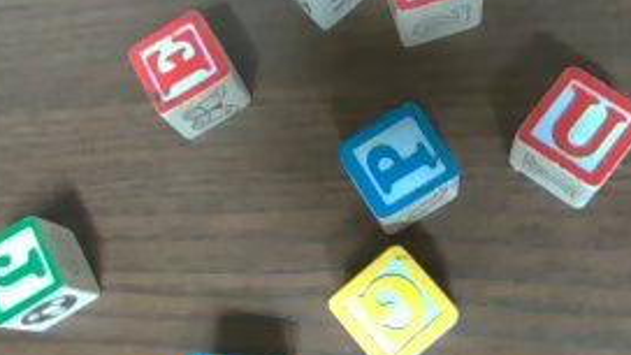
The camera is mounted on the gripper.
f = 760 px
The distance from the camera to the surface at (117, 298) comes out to 280 mm.
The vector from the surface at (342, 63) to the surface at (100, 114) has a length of 98 mm.
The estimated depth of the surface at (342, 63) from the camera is 289 mm.
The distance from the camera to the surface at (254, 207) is 280 mm.
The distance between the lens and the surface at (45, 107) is 305 mm.
